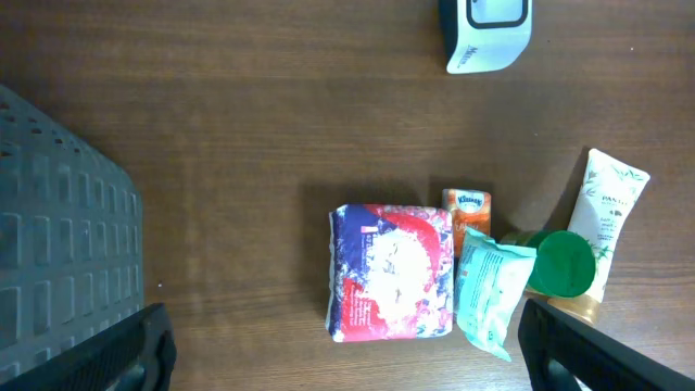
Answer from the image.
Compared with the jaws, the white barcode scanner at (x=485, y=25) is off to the right.
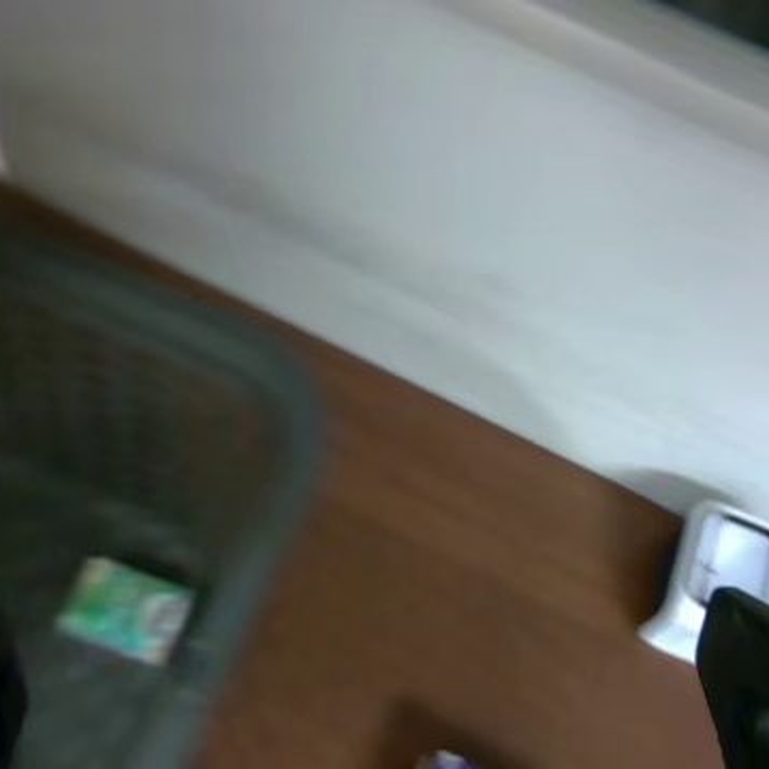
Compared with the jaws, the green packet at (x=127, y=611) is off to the left.
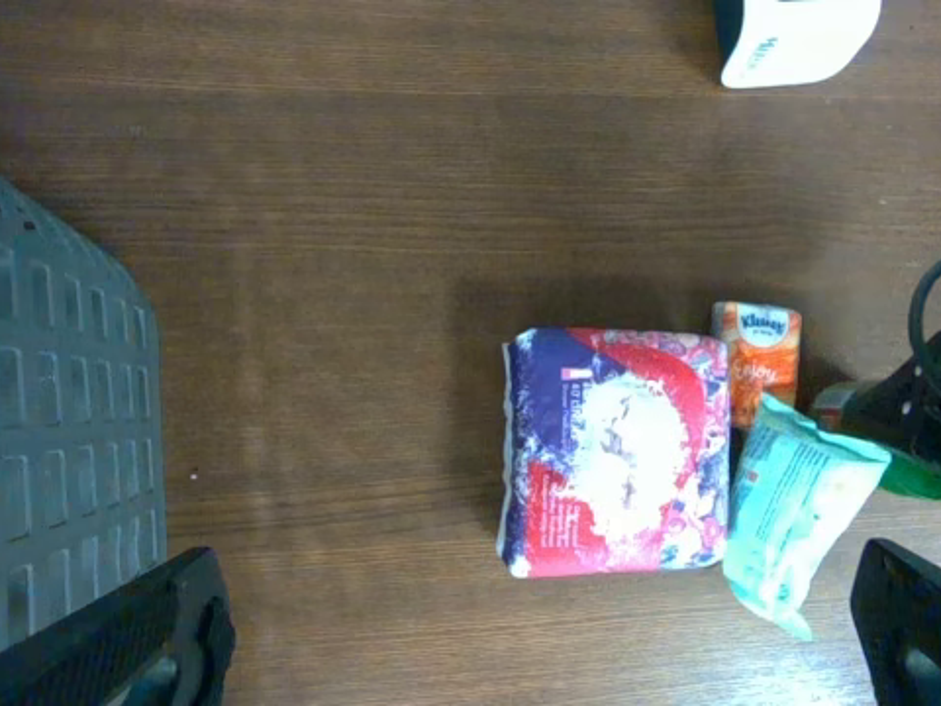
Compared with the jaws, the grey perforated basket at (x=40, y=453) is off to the left.
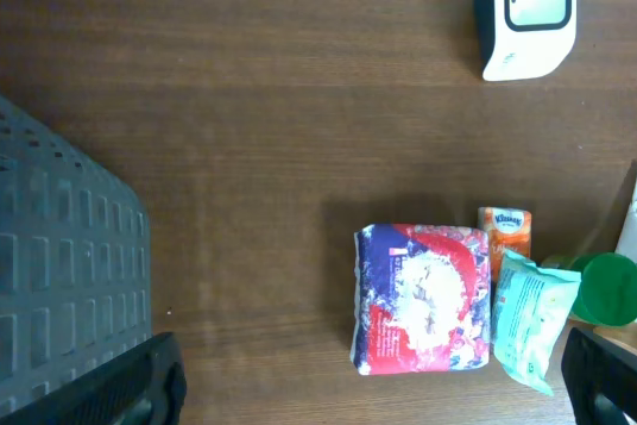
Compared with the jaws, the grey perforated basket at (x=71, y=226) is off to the left.
